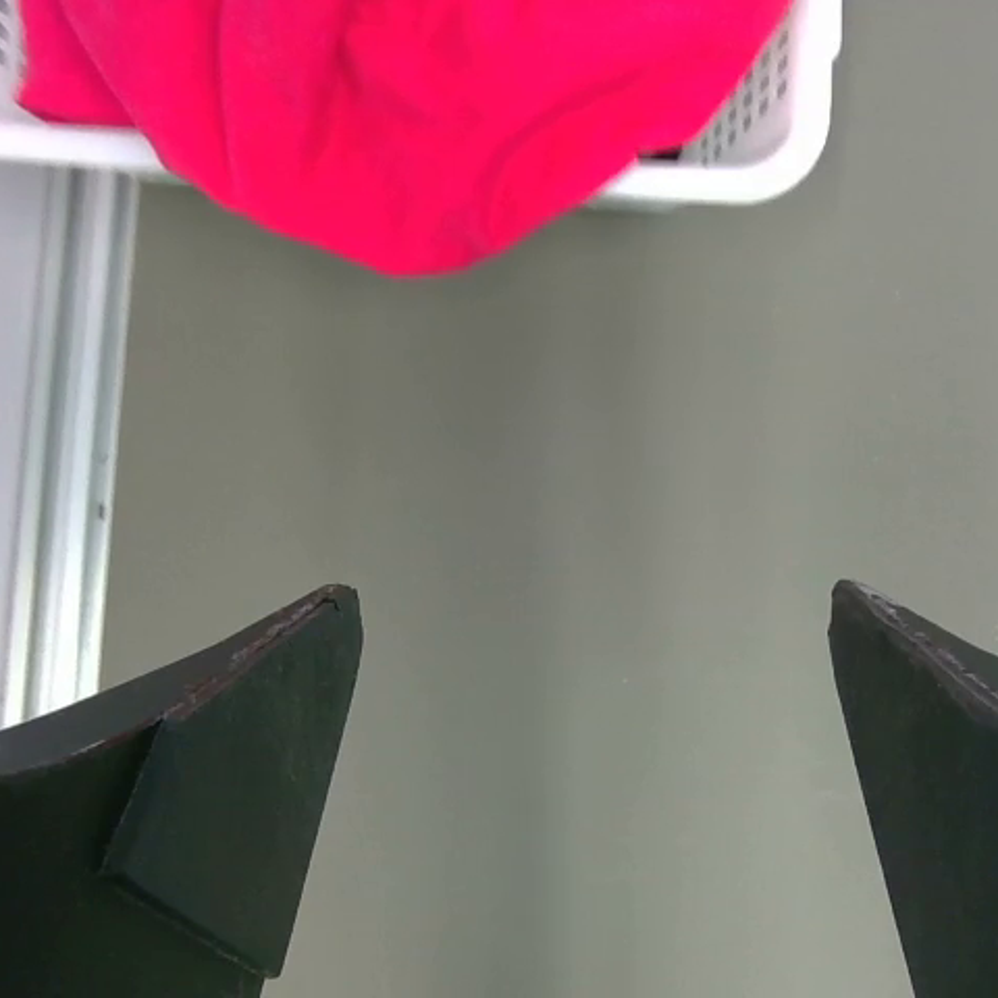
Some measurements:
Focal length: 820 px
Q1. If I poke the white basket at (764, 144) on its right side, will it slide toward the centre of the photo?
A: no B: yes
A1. B

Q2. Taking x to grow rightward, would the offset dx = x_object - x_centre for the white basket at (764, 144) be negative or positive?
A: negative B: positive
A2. B

